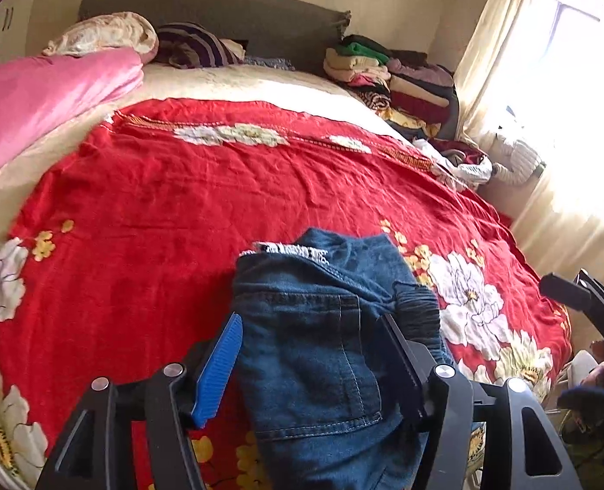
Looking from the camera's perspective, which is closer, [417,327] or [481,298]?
[417,327]

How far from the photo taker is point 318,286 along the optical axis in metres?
0.189

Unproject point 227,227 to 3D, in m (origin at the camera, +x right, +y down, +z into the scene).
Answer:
(-0.077, -0.018, 0.265)

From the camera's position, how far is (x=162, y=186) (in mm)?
276

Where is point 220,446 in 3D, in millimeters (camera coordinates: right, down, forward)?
(-54, 129, 129)

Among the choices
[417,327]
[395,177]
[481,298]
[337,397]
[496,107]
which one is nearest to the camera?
[337,397]

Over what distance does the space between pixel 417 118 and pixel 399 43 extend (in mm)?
1029

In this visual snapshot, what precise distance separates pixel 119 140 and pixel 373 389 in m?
0.476

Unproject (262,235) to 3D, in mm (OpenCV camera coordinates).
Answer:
(-41, -10, 272)

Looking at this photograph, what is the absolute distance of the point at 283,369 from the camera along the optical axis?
0.152 meters

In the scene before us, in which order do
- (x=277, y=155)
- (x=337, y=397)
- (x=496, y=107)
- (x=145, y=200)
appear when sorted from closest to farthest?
(x=337, y=397)
(x=145, y=200)
(x=277, y=155)
(x=496, y=107)

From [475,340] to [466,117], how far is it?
1.854 metres

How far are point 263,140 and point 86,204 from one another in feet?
1.018

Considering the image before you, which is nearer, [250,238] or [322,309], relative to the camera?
[322,309]

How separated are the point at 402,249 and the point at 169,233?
0.907ft

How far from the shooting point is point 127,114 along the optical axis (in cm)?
42.1

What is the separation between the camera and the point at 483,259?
366 mm

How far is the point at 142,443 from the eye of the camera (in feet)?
0.363

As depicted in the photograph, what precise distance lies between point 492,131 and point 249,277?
6.793 feet

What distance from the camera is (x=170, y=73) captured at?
0.895 metres

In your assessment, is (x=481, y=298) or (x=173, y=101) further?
(x=173, y=101)

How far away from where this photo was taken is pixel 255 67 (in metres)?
1.324

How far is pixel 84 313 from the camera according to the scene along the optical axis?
151 mm
